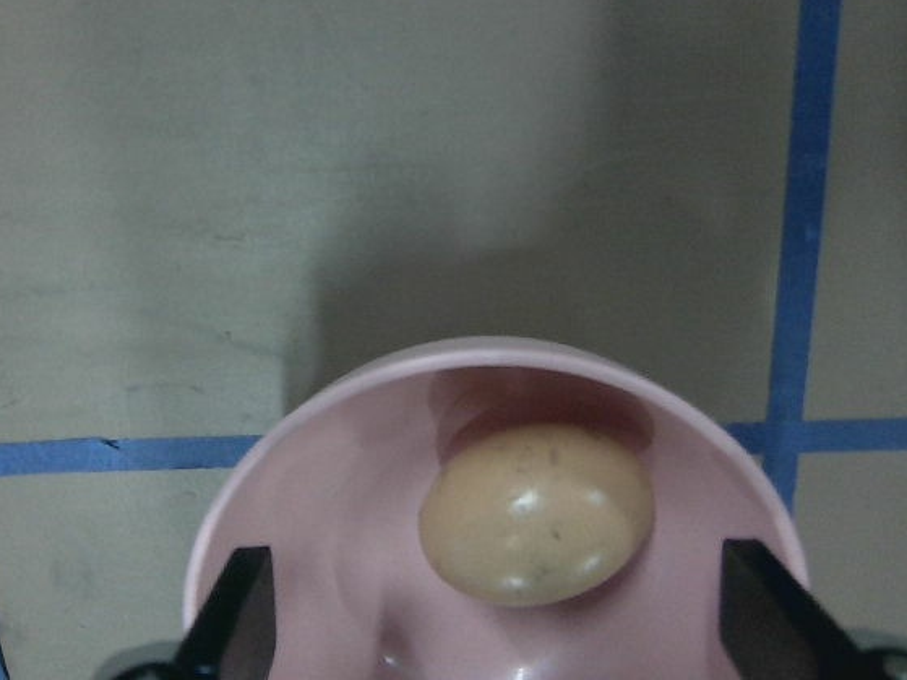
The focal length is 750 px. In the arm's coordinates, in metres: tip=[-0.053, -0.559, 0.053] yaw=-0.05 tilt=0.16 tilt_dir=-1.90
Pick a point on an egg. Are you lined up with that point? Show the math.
Egg: at (534, 513)
Spot straight below the gripper: (487, 503)
Error right in the image: about 0.011 m
Error up in the image: about -0.001 m
Image right, in the arm's axes = (cos(yaw), sin(yaw)) = (cos(-0.05), sin(-0.05)) = (0.999, -0.050)
Image up, in the arm's axes = (-sin(yaw), cos(yaw)) = (0.050, 0.999)
Move = error right * image right + error up * image up = 0.011 * (0.999, -0.050) + (-0.001) * (0.050, 0.999) = (0.011, -0.002) m
Target = tip + move = (-0.053, -0.559) + (0.011, -0.002) = (-0.042, -0.561) m
Distance to move = sqrt(0.011^2 + (-0.002)^2) = 0.011 m
Lined up (within 0.02 m)? 0.011 < 0.02, so yes
